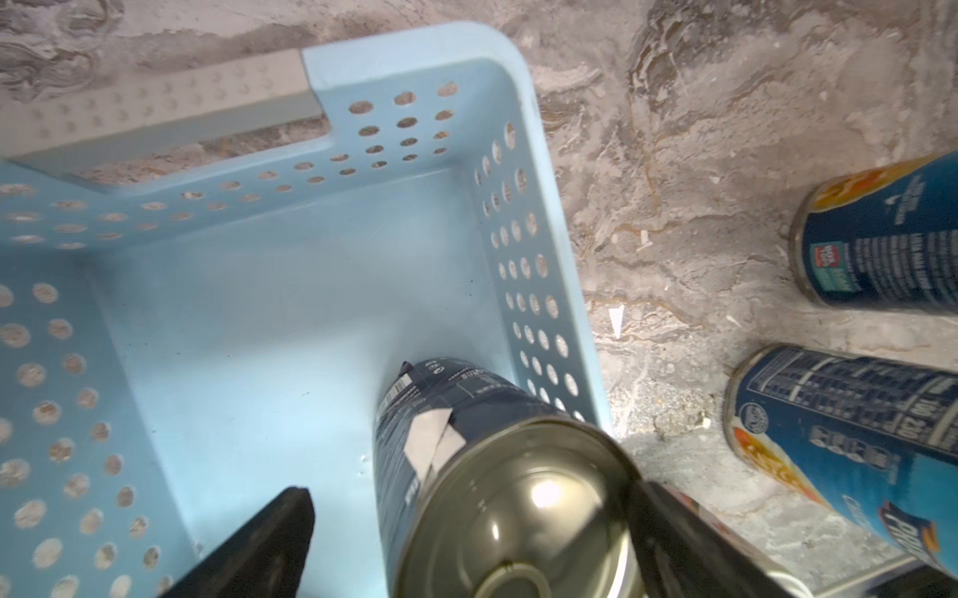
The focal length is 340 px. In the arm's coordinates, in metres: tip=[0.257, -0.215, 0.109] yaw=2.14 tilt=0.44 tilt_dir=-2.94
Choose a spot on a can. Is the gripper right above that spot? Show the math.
Can: at (540, 497)
Spot straight below the gripper: (470, 495)
Offset right in the picture ≈ 0.016 m
Offset up in the picture ≈ 0.005 m
Picture right, in the arm's axes = (cos(yaw), sin(yaw)) = (cos(2.14), sin(2.14)) = (-0.539, 0.842)
Picture up, in the arm's axes = (-sin(yaw), cos(yaw)) = (-0.842, -0.539)
Move = offset right × picture right + offset up × picture up = 0.016 × (-0.539, 0.842) + 0.005 × (-0.842, -0.539) = (-0.013, 0.011) m
Target = tip + move = (0.257, -0.215) + (-0.013, 0.011) = (0.244, -0.204) m
Distance to move = √((-0.013)² + 0.011²) = 0.017 m
Lined up (within 0.02 m)? 0.017 < 0.02, so yes
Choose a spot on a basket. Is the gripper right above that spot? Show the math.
Basket: at (518, 217)
Spot straight below the gripper: (470, 495)
Offset right in the picture ≈ 0.027 m
Offset up in the picture ≈ 0.080 m
Picture right, in the arm's axes = (cos(yaw), sin(yaw)) = (cos(2.14), sin(2.14)) = (-0.539, 0.842)
Picture up, in the arm's axes = (-sin(yaw), cos(yaw)) = (-0.842, -0.539)
Move = offset right × picture right + offset up × picture up = 0.027 × (-0.539, 0.842) + 0.080 × (-0.842, -0.539) = (-0.082, -0.020) m
Target = tip + move = (0.257, -0.215) + (-0.082, -0.020) = (0.175, -0.235) m
Distance to move = √((-0.082)² + (-0.020)²) = 0.084 m
Lined up (within 0.02 m)? 0.084 ≥ 0.02, so no
